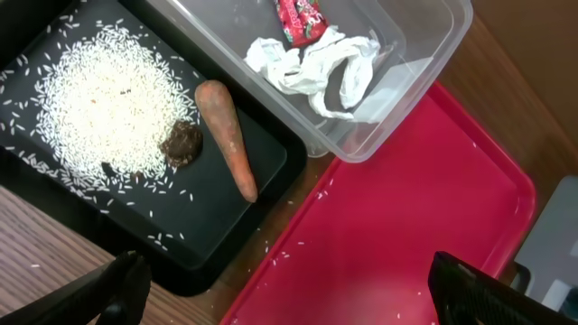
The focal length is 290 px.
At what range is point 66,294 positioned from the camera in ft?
0.212

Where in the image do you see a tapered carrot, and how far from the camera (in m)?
(228, 135), 0.280 m

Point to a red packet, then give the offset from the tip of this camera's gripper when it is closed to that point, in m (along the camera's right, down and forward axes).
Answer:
(301, 18), offset (0.013, -0.186, 0.211)

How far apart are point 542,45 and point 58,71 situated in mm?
597

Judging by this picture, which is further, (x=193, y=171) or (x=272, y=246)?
(x=272, y=246)

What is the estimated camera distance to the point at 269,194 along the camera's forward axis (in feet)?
1.032

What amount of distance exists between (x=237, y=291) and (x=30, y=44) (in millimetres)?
308

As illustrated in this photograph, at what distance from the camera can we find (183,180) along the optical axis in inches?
11.71

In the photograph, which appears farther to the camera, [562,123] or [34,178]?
[562,123]

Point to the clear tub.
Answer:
[411, 90]

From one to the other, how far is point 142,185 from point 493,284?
29.2cm

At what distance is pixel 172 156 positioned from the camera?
28.7 cm

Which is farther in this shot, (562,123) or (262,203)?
(562,123)

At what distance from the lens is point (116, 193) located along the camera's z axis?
28.2cm

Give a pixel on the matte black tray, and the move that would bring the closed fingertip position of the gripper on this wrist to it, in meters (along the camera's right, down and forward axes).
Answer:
(270,167), offset (-0.020, -0.030, 0.227)

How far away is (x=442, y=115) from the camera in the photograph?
1.239 ft

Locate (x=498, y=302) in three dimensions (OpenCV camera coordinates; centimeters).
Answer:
(4.6, 3.1, 6.4)

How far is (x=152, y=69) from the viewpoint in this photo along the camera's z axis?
283 mm

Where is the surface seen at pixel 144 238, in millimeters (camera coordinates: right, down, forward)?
(-145, 75, 290)

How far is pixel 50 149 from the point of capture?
26.5cm

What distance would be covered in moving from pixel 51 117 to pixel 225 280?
230mm
